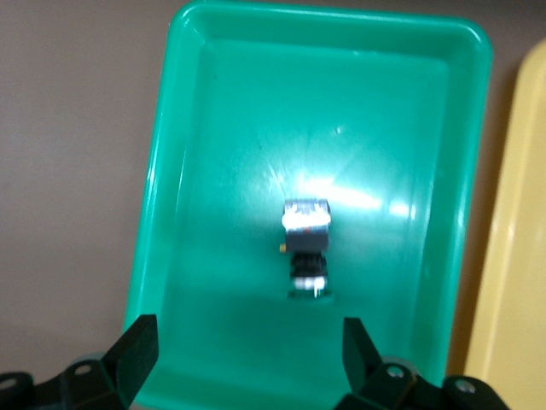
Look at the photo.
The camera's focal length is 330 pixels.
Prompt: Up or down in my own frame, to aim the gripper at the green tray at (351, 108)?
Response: Up.

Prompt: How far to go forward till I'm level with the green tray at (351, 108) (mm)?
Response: 126 mm.

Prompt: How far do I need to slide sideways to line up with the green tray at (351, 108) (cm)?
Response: Right by 7.6 cm.

